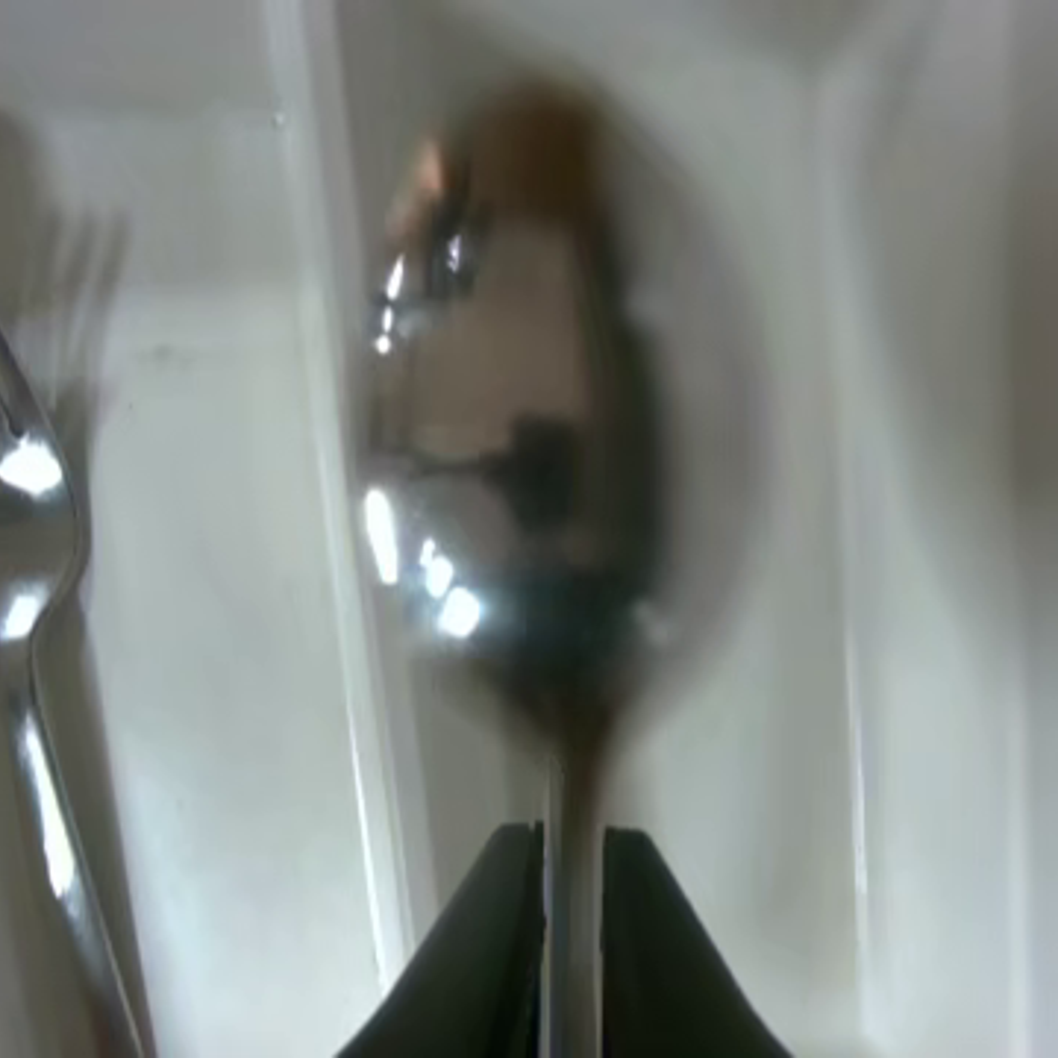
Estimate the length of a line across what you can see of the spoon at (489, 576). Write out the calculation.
True size ~ 5.4 cm
Endpoints: (387, 585), (659, 563)
Apparent size = sqrt((659 - 387)**2 + (585 - 563)**2) = 273 px
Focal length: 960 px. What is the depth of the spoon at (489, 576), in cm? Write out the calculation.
Depth = focal length * true size / apparent size = 960 * 5.4 / 273 = 19.0 cm
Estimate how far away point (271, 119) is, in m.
0.18
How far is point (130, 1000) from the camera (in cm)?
19.5
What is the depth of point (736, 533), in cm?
19.4
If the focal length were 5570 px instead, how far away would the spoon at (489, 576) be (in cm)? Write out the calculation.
Depth = focal length * true size / apparent size = 5570 * 5.4 / 273 = 110.2 cm
